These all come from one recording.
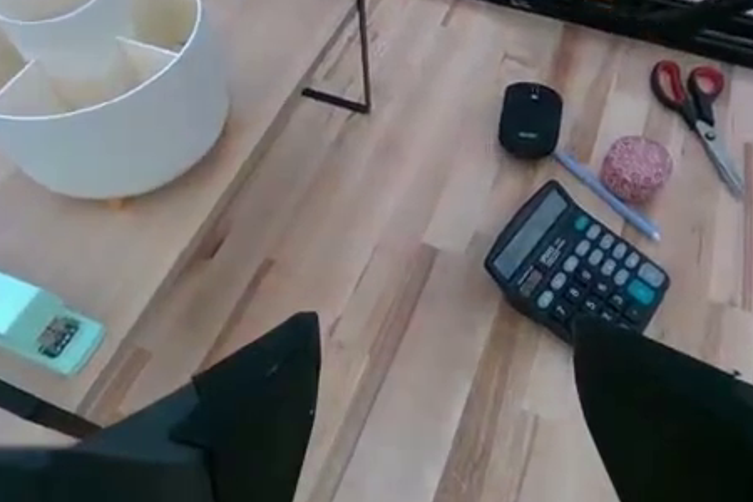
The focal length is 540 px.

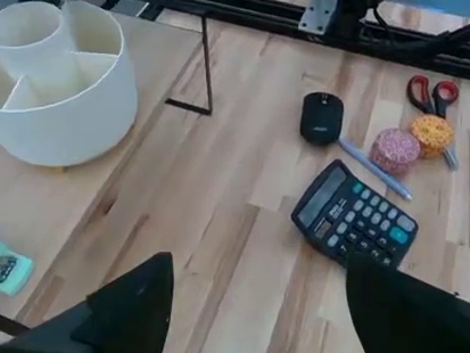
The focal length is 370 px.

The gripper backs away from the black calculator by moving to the left.
